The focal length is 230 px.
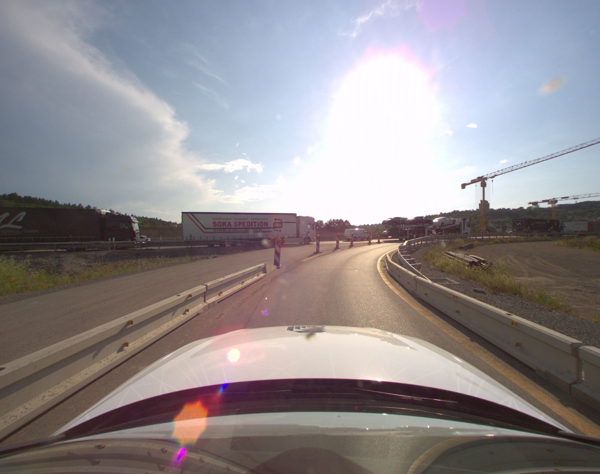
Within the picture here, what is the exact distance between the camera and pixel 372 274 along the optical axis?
9569mm

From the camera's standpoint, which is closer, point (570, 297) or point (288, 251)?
point (570, 297)

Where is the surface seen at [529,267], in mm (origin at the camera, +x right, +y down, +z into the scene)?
(14828, 1945, 14759)

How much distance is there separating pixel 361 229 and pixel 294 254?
24218mm

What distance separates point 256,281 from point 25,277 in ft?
26.5

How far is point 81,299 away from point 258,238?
24.1 meters

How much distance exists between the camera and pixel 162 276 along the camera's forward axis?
28.0ft

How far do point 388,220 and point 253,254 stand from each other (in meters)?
26.7

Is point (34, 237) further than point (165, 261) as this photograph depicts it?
Yes

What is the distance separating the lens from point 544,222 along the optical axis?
5305 centimetres

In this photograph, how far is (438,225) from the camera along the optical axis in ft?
136

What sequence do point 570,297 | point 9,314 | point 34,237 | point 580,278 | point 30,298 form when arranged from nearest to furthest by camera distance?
point 9,314, point 30,298, point 570,297, point 580,278, point 34,237

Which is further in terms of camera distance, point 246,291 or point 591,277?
point 591,277

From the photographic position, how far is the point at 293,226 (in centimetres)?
3069

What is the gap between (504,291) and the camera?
6.80m

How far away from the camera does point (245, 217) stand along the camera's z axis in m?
28.4

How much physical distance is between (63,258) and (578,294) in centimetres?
2928

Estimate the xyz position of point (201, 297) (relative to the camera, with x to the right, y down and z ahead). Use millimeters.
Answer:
(-2031, 1240, 4830)

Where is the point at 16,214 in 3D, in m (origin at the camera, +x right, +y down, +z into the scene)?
(-25.16, -1.93, 21.02)

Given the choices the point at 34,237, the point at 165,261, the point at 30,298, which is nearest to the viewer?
the point at 30,298

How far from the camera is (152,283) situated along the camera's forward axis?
736 cm

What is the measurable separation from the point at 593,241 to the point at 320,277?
196ft

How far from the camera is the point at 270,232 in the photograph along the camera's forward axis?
29.5m
